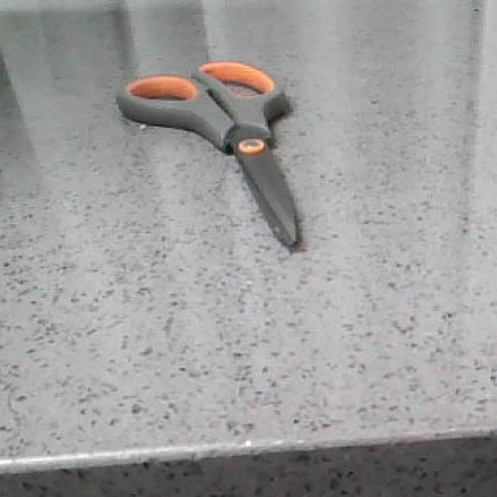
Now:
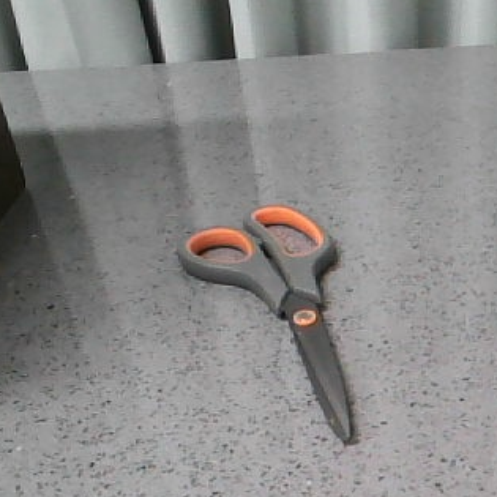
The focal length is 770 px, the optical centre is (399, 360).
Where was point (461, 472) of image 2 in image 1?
[417, 275]
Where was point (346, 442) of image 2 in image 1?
[292, 250]
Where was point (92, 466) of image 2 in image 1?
[6, 266]
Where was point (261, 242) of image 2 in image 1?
[207, 88]
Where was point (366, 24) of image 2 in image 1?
out of view
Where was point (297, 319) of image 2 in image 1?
[243, 147]
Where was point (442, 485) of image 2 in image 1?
[396, 284]
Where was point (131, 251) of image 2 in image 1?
[67, 101]
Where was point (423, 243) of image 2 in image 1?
[383, 100]
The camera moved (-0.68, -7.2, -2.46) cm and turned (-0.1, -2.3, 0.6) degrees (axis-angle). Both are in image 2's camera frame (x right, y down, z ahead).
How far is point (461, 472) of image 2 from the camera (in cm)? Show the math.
Match in image 1: (417, 275)
Lens distortion: small
With the camera's turn undone = (417, 275) rotated by (0.1, 2.3, -0.6) degrees = (447, 273)
Parallax in y = 273 - 472 = -199 px
Pixels from centre = 273 - 360 = -87 px
Depth = (focal length * move down - pixels from centre * move ahead) / parallax = (770 * (-7.2) - (-87) * (-2.46)) / (-199) = (-5544 - 214.02) / (-199) = -5758.02 / (-199) = 28.9 cm
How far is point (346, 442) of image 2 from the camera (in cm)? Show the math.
Match in image 1: (292, 250)
Lens distortion: small
With the camera's turn undone = (292, 250) rotated by (0.1, 2.3, -0.6) degrees = (322, 250)
Parallax in y = 250 - 442 = -192 px
Pixels from centre = 250 - 360 = -110 px
Depth = (focal length * move down - pixels from centre * move ahead) / parallax = (770 * (-7.2) - (-110) * (-2.46)) / (-192) = (-5544 - 270.6) / (-192) = -5814.6 / (-192) = 30.3 cm
